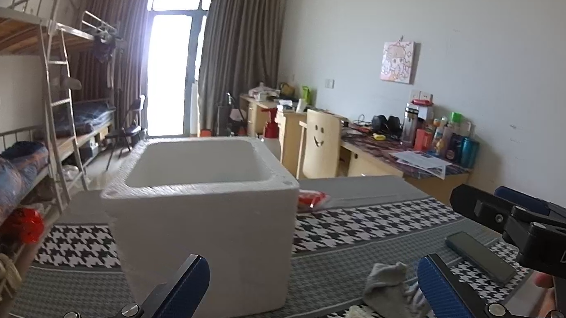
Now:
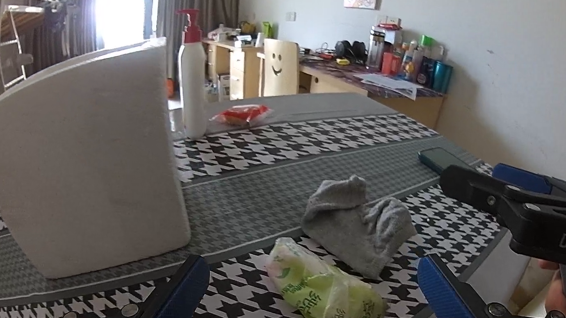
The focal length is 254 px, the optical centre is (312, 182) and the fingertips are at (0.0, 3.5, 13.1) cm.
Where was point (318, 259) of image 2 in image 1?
out of view
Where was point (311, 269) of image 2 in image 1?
out of view
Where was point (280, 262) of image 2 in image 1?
out of view
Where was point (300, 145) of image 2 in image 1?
[354, 231]
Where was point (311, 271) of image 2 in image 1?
out of view
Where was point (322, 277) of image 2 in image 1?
out of view
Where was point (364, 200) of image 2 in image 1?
[404, 279]
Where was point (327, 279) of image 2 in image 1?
out of view
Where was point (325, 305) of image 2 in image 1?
out of view
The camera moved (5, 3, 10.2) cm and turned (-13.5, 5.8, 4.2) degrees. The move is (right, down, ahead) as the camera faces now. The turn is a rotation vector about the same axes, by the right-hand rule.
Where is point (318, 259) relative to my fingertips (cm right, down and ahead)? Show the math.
In image 1: out of view, so can't triangulate
Depth: about 17.9 cm
Right of the camera: about 0.4 cm
Down from the camera: about 5.6 cm
From the fingertips = (right, down, depth) - fingertips = (0.4, 5.6, 17.9) - (0.0, 3.5, 13.1) = (0.4, 2.1, 4.8) cm
Between the fingers? no
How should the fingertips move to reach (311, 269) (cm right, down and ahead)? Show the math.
In image 1: out of view, so can't triangulate
Depth: about 16.8 cm
Right of the camera: about -0.1 cm
Down from the camera: about 6.0 cm
From the fingertips = (right, down, depth) - fingertips = (-0.1, 6.0, 16.8) - (0.0, 3.5, 13.1) = (-0.1, 2.5, 3.7) cm
Between the fingers? no
